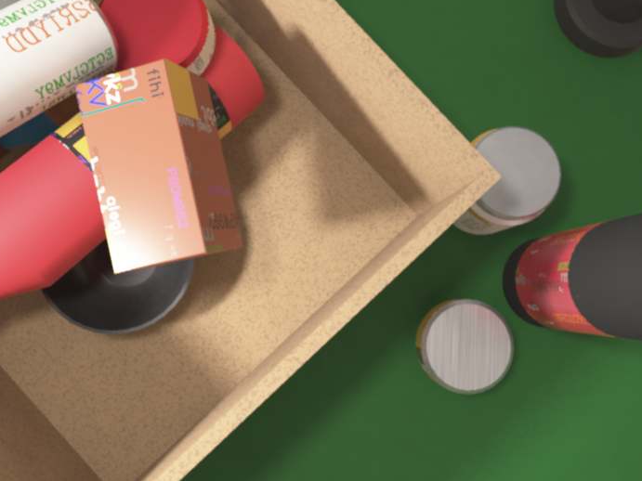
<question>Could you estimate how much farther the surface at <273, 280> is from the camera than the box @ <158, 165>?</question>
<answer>About 200 mm.</answer>
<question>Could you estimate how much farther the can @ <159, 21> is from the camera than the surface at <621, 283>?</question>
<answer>About 75 mm.</answer>
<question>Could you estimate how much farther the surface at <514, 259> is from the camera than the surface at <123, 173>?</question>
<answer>About 186 mm.</answer>
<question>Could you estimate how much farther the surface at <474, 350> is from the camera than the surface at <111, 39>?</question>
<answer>About 153 mm.</answer>
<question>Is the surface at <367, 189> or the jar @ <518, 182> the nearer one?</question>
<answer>The jar @ <518, 182>.</answer>
